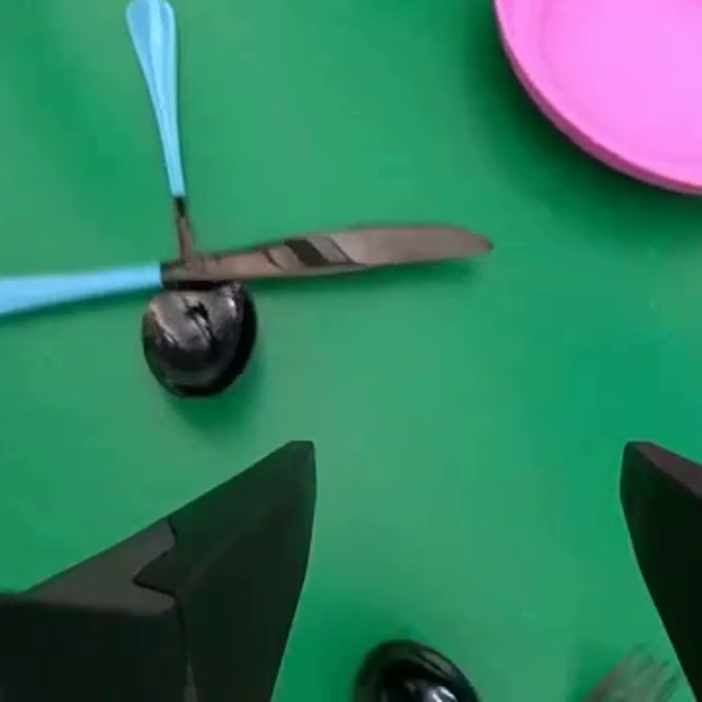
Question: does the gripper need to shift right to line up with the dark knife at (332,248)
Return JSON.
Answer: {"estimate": false}

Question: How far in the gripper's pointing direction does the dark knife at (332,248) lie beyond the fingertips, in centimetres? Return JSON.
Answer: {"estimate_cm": 15.5}

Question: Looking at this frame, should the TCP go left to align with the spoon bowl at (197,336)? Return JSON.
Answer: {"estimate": true}

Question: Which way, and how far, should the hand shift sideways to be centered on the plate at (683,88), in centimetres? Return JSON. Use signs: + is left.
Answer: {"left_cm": -13.0}

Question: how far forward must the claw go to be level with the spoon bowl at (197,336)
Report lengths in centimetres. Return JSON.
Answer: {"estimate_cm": 10.6}

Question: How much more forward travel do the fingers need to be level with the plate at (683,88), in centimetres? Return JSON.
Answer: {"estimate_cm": 26.1}

